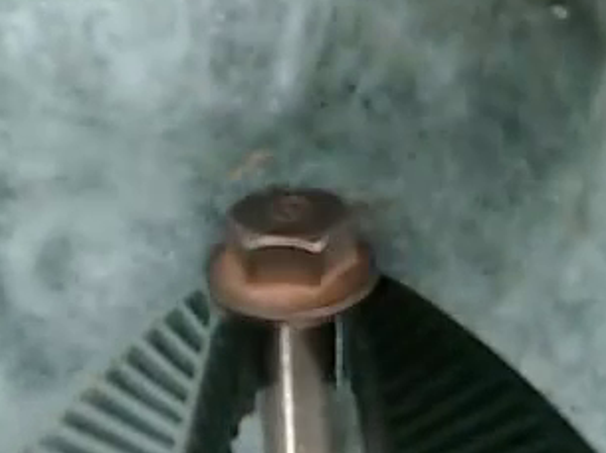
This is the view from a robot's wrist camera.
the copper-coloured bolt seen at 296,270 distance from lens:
4.3 inches
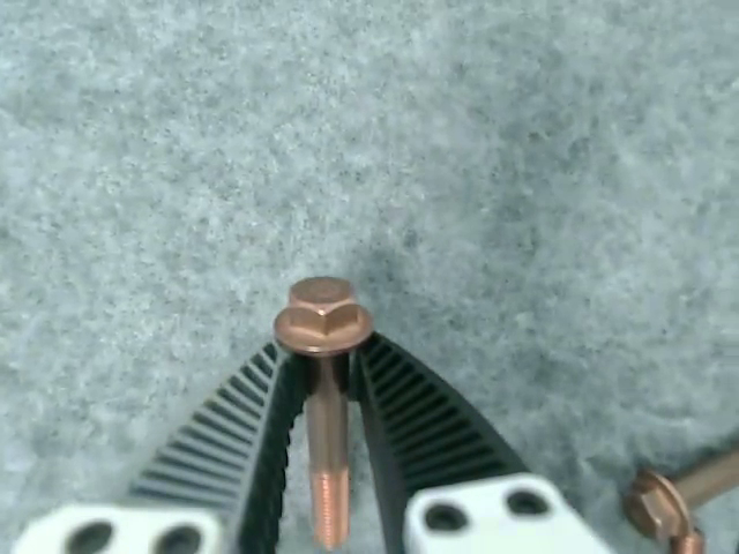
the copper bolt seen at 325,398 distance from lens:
4.7 inches
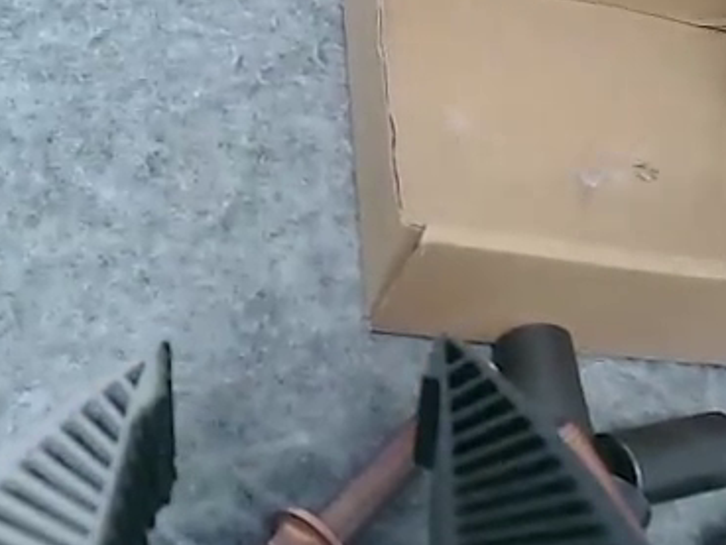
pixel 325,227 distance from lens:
9.0 inches
